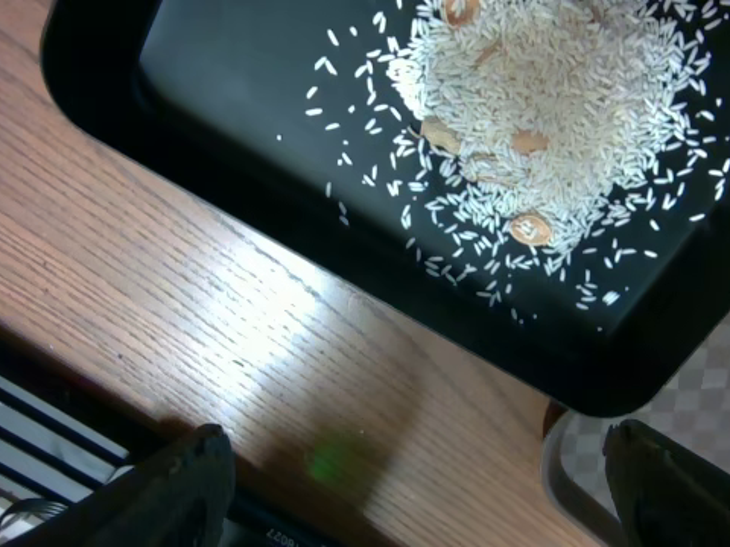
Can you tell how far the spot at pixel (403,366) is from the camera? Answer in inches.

Depth: 10.0 inches.

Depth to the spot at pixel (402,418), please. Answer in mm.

It's 264 millimetres away.

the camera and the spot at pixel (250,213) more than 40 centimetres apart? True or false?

False

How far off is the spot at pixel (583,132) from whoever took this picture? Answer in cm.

Roughly 20.4 centimetres.

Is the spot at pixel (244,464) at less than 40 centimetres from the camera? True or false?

True

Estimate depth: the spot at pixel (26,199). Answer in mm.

Close to 243 millimetres.

